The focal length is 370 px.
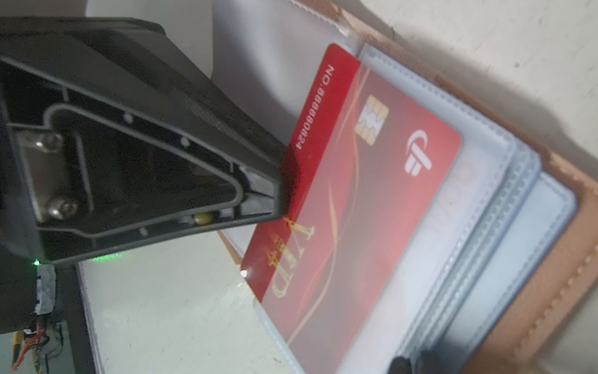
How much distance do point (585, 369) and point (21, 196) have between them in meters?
0.168

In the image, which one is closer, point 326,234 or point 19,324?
point 326,234

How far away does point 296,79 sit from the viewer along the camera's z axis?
0.130 m

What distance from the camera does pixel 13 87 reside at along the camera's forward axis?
0.129m

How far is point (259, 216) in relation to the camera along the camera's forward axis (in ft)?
0.429

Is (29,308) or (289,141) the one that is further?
(29,308)

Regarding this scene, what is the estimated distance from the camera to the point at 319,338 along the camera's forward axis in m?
0.116

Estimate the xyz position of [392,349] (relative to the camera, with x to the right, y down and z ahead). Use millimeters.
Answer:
(26, 41, 97)

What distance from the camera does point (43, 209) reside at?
0.142 m

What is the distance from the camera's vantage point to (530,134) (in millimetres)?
76

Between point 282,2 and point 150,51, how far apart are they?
0.170ft

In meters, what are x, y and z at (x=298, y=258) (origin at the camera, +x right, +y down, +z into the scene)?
(0.002, 0.022, 0.124)

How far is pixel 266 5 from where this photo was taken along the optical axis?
136 millimetres

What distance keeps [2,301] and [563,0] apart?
14.82 inches

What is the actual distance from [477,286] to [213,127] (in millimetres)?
95

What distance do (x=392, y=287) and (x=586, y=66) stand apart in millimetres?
69

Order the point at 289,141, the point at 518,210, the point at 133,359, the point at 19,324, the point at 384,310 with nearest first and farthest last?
1. the point at 518,210
2. the point at 384,310
3. the point at 289,141
4. the point at 133,359
5. the point at 19,324

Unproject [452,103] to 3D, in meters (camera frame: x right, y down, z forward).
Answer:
(0.038, -0.019, 0.082)

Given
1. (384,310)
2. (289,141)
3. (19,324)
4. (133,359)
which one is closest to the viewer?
(384,310)

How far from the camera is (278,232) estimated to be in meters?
0.131

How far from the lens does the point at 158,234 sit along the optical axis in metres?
0.143

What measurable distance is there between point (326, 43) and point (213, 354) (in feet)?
0.442

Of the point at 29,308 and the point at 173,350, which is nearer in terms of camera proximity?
the point at 173,350
